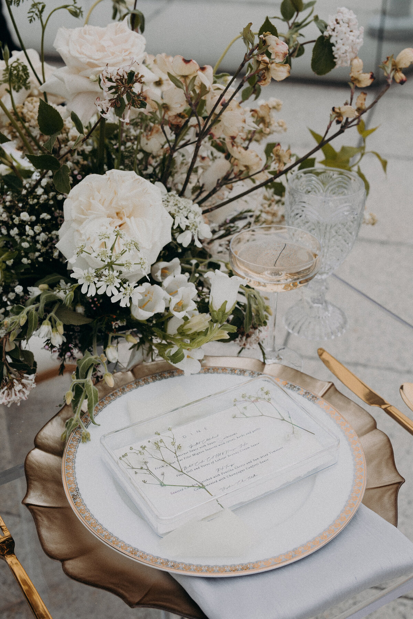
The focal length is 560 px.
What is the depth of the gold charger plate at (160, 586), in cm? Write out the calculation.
Endpoints: (26, 481), (404, 481)
True size ≈ 32.6 cm
Size in pixels = 404 − 26 = 378 px
Distance from the camera = focal length × true size / size in pixels = 560 × 32.6 / 378 = 48.3 cm
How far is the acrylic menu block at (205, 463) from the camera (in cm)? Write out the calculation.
Endpoints: (125, 488), (313, 416)
True size ≈ 18.2 cm
Size in pixels = √((313 − 125)² + (488 − 416)²) = 201 px
Distance from the camera = focal length × true size / size in pixels = 560 × 18.2 / 201 = 50.7 cm
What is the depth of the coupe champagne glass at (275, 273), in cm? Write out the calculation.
Endpoints: (290, 226), (266, 362)
True size ≈ 17.3 cm
Size in pixels = √((290 − 266)² + (362 − 226)²) = 138 px
Distance from the camera = focal length × true size / size in pixels = 560 × 17.3 / 138 = 70.2 cm
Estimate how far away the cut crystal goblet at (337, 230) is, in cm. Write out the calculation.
Endpoints: (325, 166), (324, 339)
True size ≈ 26.7 cm
Size in pixels = √((325 − 324)² + (339 − 166)²) = 173 px
Distance from the camera = focal length × true size / size in pixels = 560 × 26.7 / 173 = 86.4 cm
